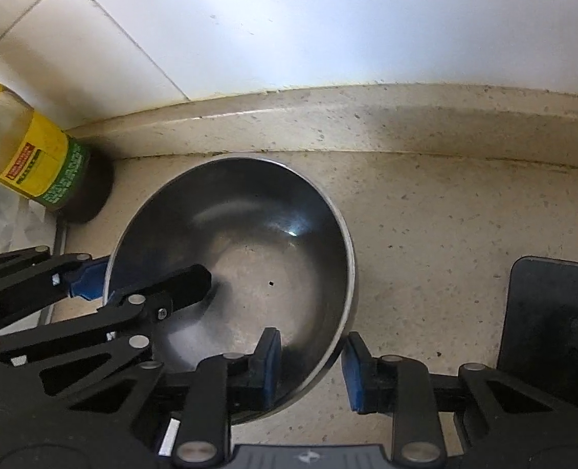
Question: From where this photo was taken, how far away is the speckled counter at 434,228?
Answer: 18.8 centimetres.

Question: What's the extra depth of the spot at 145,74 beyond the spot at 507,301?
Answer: 6.8 centimetres.

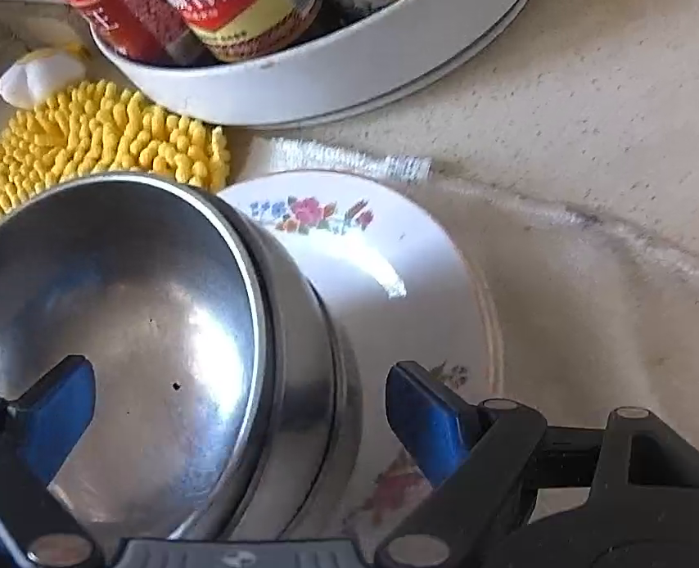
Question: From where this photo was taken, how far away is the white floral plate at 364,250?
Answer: 22.7 centimetres.

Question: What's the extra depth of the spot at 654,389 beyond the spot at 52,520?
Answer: 12.9 centimetres.

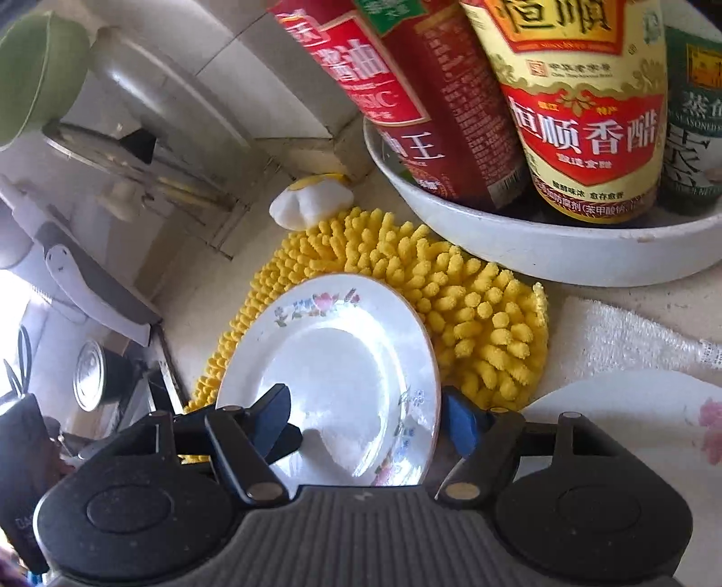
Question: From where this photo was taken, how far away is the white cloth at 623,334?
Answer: 12.1 centimetres.

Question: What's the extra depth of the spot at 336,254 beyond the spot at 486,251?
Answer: 8.4 centimetres.

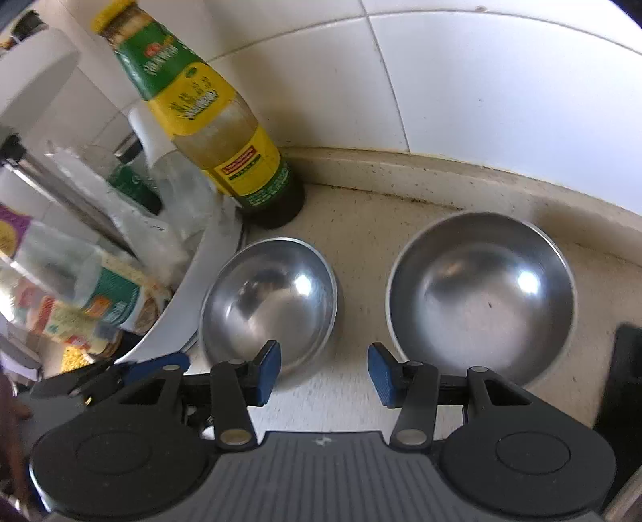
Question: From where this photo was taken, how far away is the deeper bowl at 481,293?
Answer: 17.4 centimetres.

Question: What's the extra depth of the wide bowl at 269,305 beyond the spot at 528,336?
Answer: 8.2 centimetres.

